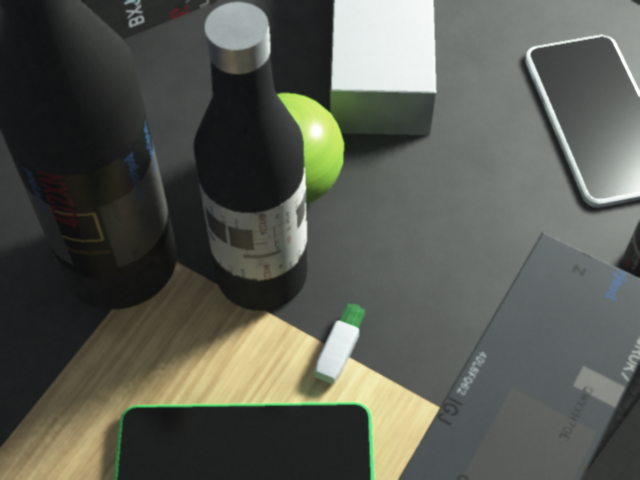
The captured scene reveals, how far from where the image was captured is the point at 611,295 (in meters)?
0.449

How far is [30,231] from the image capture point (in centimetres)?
72.3

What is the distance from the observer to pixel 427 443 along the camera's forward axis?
41.5 cm

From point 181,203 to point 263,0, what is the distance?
194 mm

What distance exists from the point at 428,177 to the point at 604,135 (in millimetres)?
127

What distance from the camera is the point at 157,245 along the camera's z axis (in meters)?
0.658

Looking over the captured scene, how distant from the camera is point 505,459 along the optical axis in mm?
412

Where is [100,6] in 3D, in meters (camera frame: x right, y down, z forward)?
(-0.157, -0.168, 0.774)

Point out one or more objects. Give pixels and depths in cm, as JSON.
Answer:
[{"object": "phone", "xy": [592, 115], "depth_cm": 76.2}]

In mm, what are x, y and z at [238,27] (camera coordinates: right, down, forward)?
(-38, -100, 506)

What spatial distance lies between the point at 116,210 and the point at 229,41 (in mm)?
143

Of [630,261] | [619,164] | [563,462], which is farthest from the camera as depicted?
[619,164]

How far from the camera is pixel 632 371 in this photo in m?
0.431

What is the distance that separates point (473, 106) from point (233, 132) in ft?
0.915

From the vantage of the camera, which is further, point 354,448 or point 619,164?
point 619,164

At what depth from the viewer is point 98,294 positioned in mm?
673

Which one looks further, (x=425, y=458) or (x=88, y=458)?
(x=88, y=458)

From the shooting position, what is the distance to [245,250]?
2.049ft
